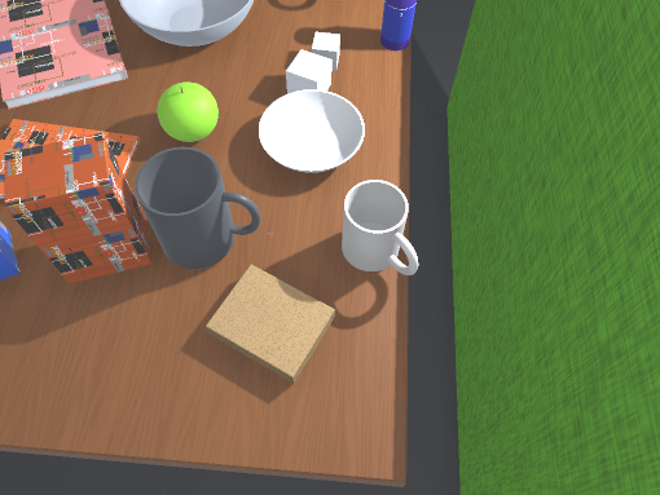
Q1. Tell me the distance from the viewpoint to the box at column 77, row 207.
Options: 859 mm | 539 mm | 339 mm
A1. 539 mm

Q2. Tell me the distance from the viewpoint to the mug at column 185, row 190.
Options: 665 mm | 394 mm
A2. 665 mm

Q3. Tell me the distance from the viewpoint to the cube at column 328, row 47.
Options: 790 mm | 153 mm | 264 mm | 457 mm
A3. 790 mm

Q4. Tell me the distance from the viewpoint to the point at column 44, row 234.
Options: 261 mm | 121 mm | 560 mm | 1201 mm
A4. 560 mm

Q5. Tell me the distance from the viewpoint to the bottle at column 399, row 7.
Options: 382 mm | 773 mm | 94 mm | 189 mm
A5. 773 mm

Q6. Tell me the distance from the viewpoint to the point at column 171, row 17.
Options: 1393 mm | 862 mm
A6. 862 mm

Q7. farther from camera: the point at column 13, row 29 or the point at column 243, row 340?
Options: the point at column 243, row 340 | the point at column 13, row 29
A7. the point at column 13, row 29

